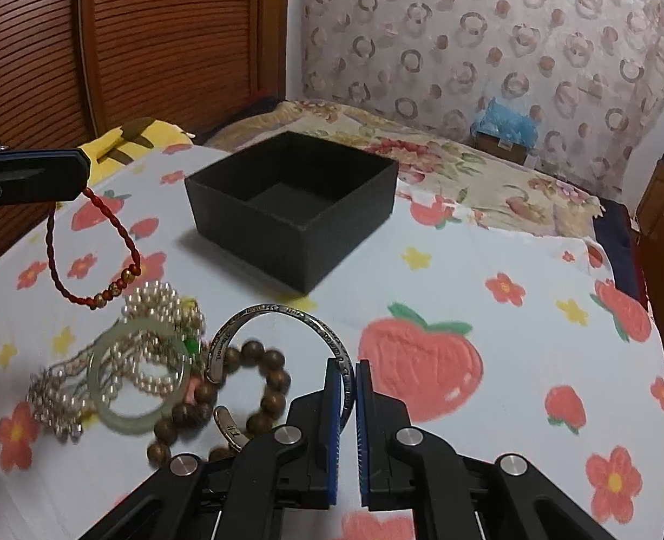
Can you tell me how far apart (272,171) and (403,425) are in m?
0.297

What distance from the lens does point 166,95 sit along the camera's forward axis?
0.879 m

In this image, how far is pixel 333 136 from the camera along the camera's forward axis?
1.199 m

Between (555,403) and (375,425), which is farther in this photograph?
(555,403)

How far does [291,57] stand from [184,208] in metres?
2.202

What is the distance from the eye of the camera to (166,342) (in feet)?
0.614

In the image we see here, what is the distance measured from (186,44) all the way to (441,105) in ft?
4.940

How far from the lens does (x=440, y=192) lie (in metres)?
0.936

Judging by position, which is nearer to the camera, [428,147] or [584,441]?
[584,441]

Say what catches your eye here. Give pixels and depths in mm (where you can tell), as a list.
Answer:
- silver cuff bangle (284, 313)
- red cord bracelet (78, 253)
- strawberry-print sheet (458, 301): 229 mm

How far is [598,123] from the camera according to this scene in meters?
1.290

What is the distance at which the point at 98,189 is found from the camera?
36.5 cm

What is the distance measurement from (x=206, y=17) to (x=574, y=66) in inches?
71.13

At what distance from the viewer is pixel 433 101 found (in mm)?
1794

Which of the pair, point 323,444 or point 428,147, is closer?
point 323,444

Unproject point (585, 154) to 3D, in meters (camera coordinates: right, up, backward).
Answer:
(1.449, 0.696, -1.429)

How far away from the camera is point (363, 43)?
1.748 metres

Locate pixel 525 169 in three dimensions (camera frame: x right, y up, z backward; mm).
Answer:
(735, 397, -1082)
